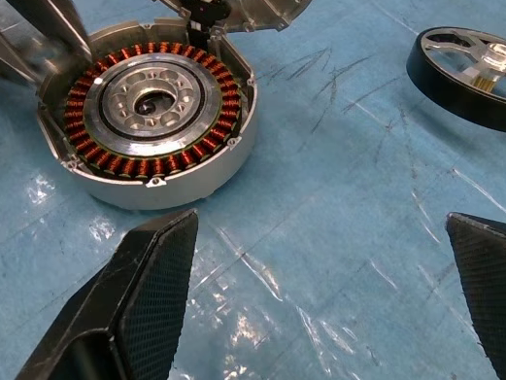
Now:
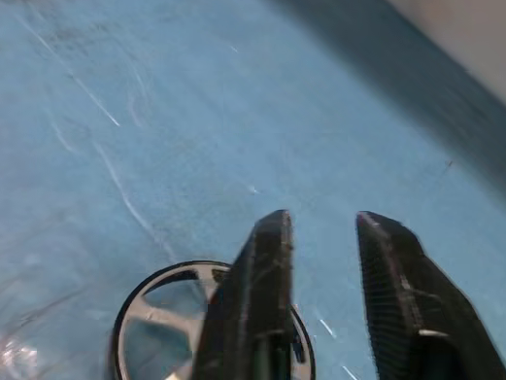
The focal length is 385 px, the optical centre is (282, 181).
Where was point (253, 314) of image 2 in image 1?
on the gripper
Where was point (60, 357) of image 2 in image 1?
[368, 92]
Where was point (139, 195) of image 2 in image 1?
[386, 2]
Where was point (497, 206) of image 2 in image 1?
out of view
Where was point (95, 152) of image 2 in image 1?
out of view
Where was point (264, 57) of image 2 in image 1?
out of view
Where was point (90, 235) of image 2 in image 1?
[362, 26]
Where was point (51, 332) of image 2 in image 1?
[358, 79]
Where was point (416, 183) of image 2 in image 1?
out of view
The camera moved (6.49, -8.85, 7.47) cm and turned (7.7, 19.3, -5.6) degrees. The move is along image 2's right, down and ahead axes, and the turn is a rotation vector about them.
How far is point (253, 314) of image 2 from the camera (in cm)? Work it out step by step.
Same point in image 1: it moves with the camera, so can't triangulate
Depth ≈ 6.4 cm
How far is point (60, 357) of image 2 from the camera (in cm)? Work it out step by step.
Same point in image 1: (368, 92)
Lens distortion: small
Without the rotation = (368, 92) rotated by (-7.7, -19.3, 5.6) degrees = (242, 149)
Parallax in y = 149 - 357 = -208 px
Pixels from centre = 149 - 181 = -32 px
Depth = (focal length · move down - pixels from centre · move ahead) / parallax = (385 · (-8.85) - (-32) · 7.47) / (-208) = (-3407.25 - (-239.04)) / (-208) = -3168.21 / (-208) = 15.2 cm
